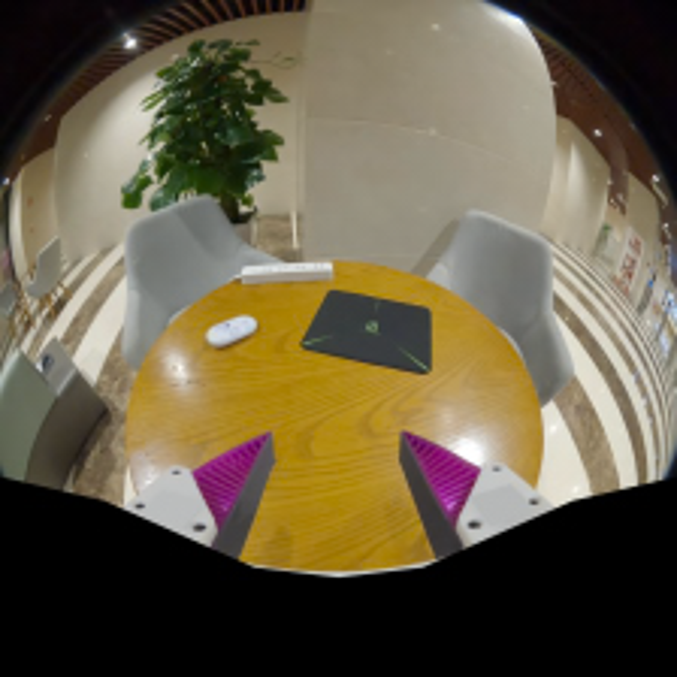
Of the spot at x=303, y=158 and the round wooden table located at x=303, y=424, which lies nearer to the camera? round wooden table located at x=303, y=424
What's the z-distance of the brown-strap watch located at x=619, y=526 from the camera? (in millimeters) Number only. Not in frame.
